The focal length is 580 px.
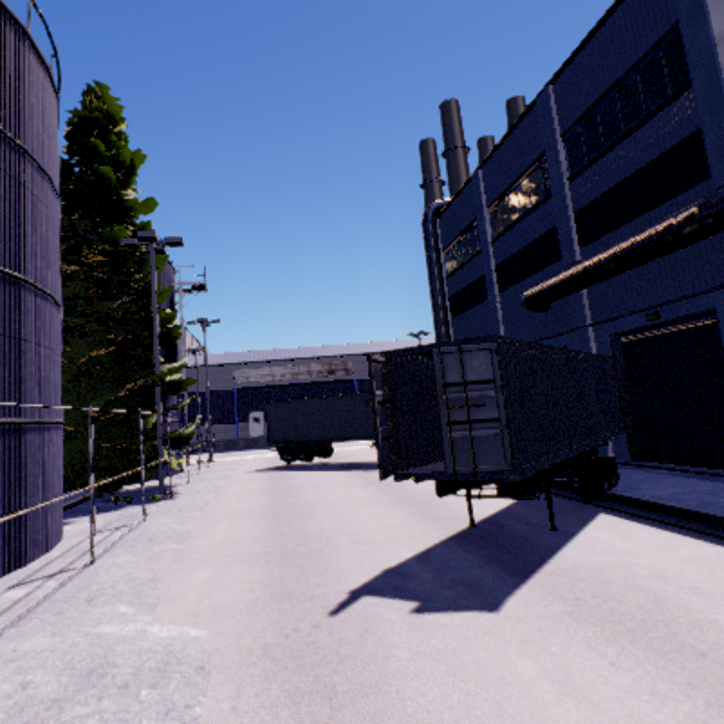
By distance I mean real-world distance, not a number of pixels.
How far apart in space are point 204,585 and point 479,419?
5.40 m

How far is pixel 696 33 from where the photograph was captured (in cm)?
1622

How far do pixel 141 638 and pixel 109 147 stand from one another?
74.0ft

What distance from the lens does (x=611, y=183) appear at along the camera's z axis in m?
20.9

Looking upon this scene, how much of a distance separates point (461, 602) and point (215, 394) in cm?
5284

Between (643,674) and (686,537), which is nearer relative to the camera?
(643,674)

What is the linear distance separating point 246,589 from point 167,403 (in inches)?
909

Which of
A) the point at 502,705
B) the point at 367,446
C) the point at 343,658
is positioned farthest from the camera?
the point at 367,446

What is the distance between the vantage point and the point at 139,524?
1590cm

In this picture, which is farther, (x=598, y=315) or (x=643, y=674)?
(x=598, y=315)

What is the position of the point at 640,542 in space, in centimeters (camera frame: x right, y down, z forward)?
(482, 314, 1112)

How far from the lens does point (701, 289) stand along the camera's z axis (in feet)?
57.5

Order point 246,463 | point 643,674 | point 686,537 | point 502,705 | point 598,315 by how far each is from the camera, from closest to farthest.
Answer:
point 502,705 → point 643,674 → point 686,537 → point 598,315 → point 246,463

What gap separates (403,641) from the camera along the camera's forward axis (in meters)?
7.08

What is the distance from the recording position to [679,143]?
693 inches

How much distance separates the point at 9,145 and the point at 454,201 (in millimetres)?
28562

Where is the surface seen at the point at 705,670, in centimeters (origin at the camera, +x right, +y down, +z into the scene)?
(318, 289, 609)

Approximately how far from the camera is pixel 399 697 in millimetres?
5743

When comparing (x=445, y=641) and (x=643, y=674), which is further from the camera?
(x=445, y=641)

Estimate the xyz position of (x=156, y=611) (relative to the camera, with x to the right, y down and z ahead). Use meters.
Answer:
(-3.12, 3.69, 8.61)

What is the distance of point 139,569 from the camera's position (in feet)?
35.9

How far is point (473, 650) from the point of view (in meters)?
6.75

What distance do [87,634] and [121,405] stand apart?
55.0 ft
